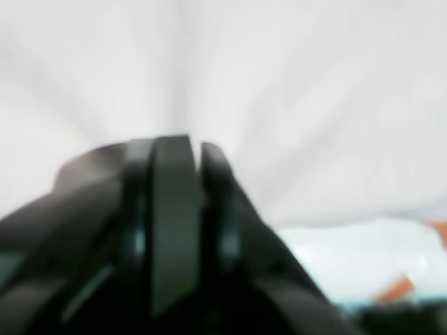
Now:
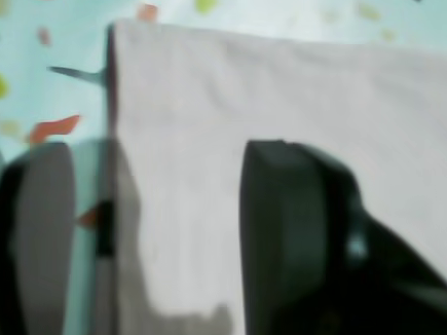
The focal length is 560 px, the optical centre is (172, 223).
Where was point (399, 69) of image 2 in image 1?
out of view
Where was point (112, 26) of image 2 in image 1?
out of view
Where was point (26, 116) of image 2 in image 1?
out of view
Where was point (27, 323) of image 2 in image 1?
on the gripper
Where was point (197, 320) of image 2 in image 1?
out of view
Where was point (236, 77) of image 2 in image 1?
out of view
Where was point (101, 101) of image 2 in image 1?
out of view
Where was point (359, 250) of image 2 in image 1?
on the gripper
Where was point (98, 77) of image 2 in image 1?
out of view
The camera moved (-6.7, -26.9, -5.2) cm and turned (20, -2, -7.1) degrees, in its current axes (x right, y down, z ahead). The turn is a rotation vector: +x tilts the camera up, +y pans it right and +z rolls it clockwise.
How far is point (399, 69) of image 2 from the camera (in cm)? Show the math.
Match in image 1: out of view, so can't triangulate
Depth: about 21.7 cm
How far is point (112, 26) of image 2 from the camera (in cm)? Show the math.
Match in image 1: out of view, so can't triangulate
Depth: about 20.9 cm
